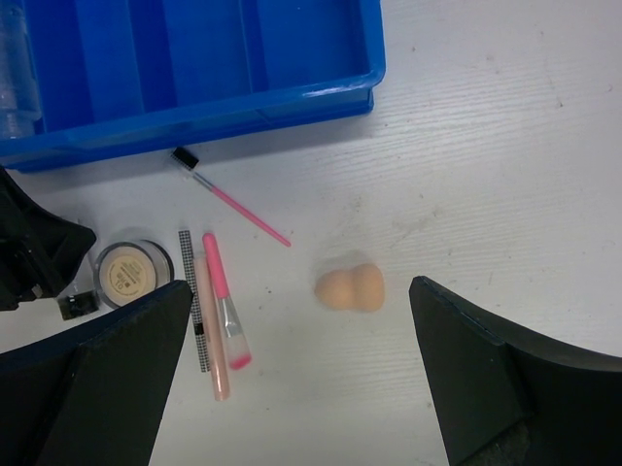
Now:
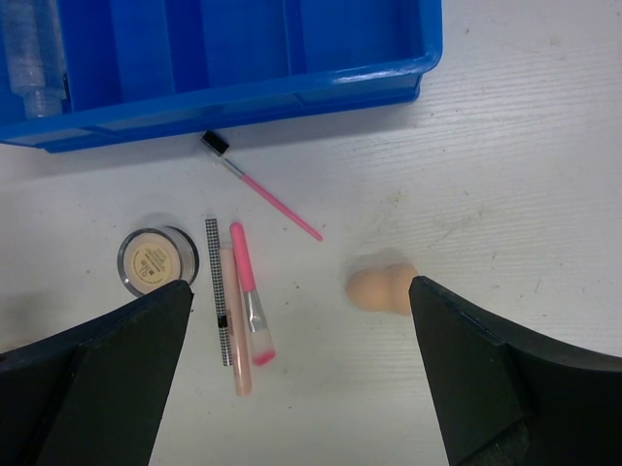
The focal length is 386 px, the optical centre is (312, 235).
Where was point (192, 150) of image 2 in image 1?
[164, 166]
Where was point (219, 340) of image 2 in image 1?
[196, 347]
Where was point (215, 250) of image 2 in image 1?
[189, 261]
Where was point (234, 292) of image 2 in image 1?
[209, 300]
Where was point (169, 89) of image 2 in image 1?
[139, 109]
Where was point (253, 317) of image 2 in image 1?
[228, 323]
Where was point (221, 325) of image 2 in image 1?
[197, 332]
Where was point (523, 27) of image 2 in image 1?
[462, 45]
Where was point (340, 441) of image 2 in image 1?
[317, 438]
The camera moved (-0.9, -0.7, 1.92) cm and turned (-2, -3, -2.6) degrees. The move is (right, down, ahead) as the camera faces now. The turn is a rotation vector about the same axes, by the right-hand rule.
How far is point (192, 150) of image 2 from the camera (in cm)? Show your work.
Match in image 1: (164, 166)
Lens distortion: small
Without the rotation = (164, 166) rotated by (2, 3, 2.6) degrees = (189, 147)
Disparity in x = 189 − 192 = -3 px, too small to triangulate
Estimated depth ≈ 32.7 cm
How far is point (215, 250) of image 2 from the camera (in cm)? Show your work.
Match in image 1: (189, 261)
Lens distortion: small
Without the rotation = (189, 261) rotated by (2, 3, 2.6) degrees = (210, 242)
Disparity in y = 242 − 250 = -8 px, too small to triangulate
Estimated depth ≈ 32.7 cm
